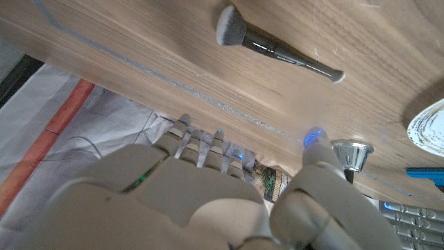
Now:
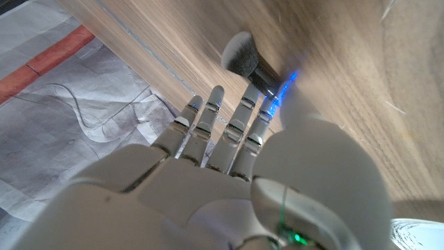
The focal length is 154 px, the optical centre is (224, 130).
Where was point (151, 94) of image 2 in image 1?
[157, 116]
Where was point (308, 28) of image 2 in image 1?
out of view
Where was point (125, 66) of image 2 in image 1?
[127, 100]
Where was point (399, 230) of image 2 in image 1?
[424, 133]
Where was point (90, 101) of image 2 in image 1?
[106, 142]
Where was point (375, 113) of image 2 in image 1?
[357, 20]
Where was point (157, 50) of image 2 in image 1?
[156, 65]
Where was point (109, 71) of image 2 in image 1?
[115, 109]
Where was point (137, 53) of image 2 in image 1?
[137, 79]
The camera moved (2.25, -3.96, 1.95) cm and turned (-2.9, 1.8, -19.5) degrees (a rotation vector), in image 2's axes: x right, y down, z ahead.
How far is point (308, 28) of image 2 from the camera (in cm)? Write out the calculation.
Match in image 1: out of view, so can't triangulate
Estimated depth: about 9.6 cm
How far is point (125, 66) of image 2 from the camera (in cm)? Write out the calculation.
Match in image 1: (127, 100)
Lens distortion: small, but non-square pixels can throw off triangulation
Estimated depth: about 49.7 cm
